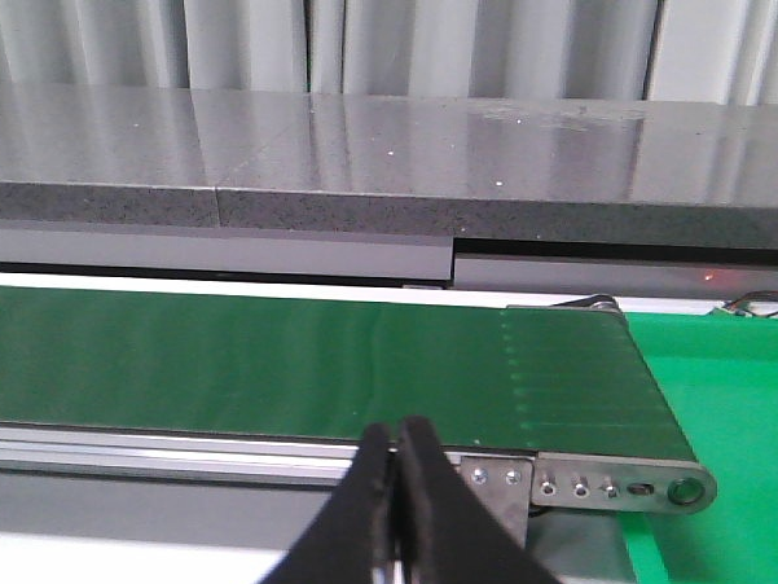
Measured at the fingertips, my distance to the green tray near (x=743, y=440) is 14.5 inches.
